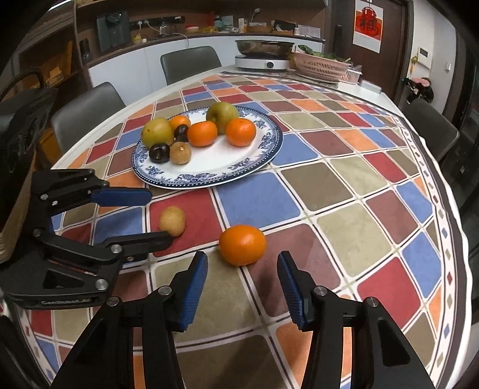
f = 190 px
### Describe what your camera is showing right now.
Your black gripper is over a colourful tiled table with an orange lying on it and a plate of mixed fruit behind, with chairs and a counter in the background.

### For the loose orange at (242,244), is its width over 6 cm? Reply YES or NO.
NO

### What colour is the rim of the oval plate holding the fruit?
Blue and white

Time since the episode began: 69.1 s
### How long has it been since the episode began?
It has been 69.1 seconds since the episode began.

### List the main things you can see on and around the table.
Plate, oranges, other fruits, chairs, basket, gripper

